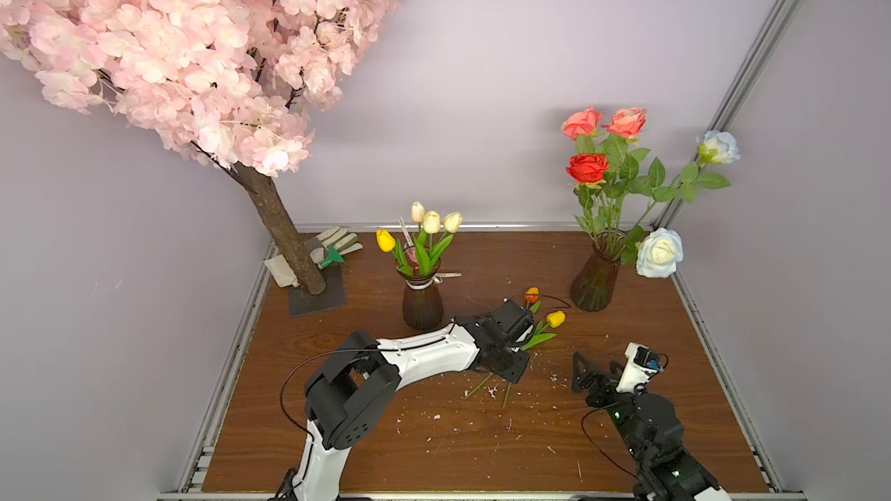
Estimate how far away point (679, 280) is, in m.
1.166
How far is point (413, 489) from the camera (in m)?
0.786
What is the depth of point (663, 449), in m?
0.619
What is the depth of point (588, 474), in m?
0.796
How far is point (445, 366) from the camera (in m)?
0.614
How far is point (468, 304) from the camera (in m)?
1.071
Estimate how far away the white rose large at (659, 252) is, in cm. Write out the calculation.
Edges: (659, 227), (659, 278)
True size ≈ 8.9 cm
Apparent size = 278 − 227 = 51 px
Focal length ≈ 410 px
Depth = focal length × true size / apparent size = 410 × 8.9 / 51 = 71.5 cm
